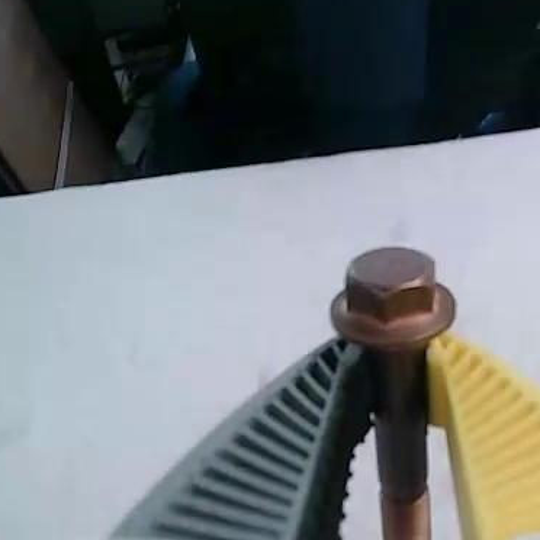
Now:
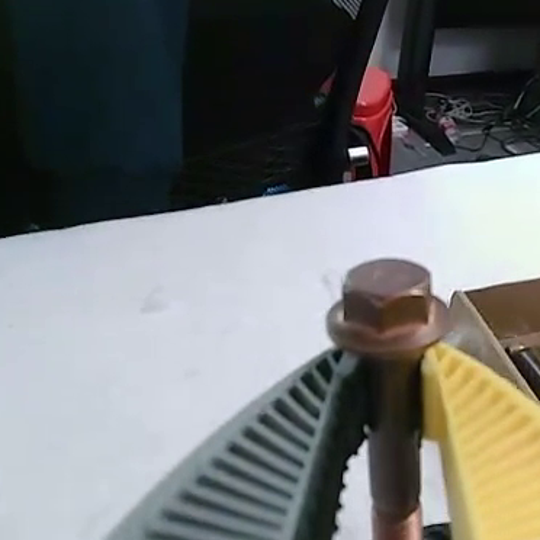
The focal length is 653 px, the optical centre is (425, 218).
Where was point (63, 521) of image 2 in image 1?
hidden
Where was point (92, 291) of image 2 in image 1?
[350, 214]
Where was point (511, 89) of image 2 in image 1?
out of view
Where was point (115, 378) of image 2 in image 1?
hidden
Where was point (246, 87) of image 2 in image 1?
[478, 20]
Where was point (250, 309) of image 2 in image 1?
[480, 246]
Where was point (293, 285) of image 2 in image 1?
[519, 227]
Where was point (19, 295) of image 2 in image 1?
[295, 212]
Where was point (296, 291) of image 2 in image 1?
[521, 233]
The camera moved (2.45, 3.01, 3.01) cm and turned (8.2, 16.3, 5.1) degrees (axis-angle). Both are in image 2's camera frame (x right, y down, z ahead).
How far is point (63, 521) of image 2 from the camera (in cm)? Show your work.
Same point in image 1: hidden, so can't triangulate
Depth by eye: about 28.9 cm
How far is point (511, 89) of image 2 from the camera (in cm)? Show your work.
Same point in image 1: out of view, so can't triangulate
Depth by eye: about 274.8 cm
